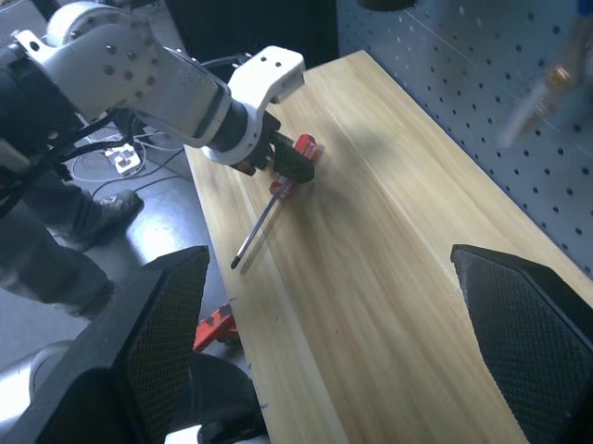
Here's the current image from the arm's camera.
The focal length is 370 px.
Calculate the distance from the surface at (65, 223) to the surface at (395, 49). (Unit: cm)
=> 105.8 centimetres
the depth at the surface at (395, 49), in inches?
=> 18.1 inches
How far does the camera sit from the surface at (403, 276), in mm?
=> 327 millimetres
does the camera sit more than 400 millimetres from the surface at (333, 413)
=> No
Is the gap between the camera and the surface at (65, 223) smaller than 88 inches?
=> Yes
